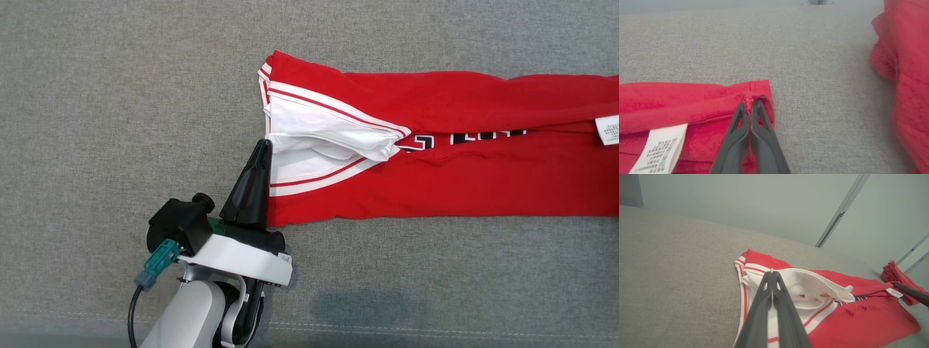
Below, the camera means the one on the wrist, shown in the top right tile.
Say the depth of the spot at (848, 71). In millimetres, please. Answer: Roughly 180 mm.
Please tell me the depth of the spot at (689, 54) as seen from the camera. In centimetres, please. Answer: Roughly 19.4 cm.
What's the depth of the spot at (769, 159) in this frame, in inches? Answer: Roughly 2.5 in.
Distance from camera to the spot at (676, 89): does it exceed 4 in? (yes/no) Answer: Yes.
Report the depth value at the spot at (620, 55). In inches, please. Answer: Roughly 7.7 in.
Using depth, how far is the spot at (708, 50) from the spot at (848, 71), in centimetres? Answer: Roughly 15.4 cm.
